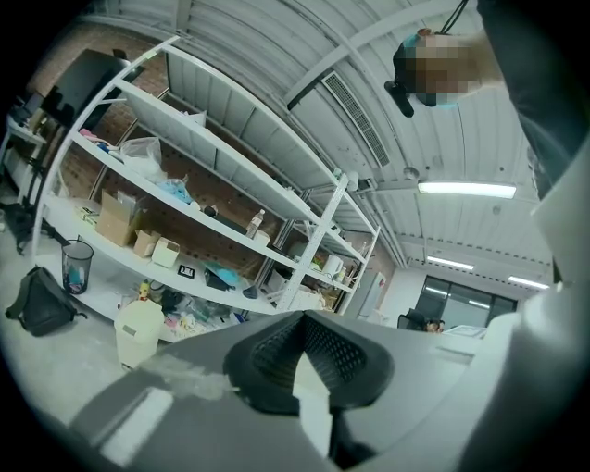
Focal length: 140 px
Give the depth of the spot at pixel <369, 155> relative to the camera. 1484 millimetres or so.
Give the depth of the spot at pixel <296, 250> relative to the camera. 1642 millimetres or so.
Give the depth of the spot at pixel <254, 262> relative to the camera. 1514 millimetres or so.
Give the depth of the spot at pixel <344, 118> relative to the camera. 1208 millimetres or so.
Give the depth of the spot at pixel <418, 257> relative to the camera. 3534 millimetres or so.
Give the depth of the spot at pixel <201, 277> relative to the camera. 853 millimetres or so.
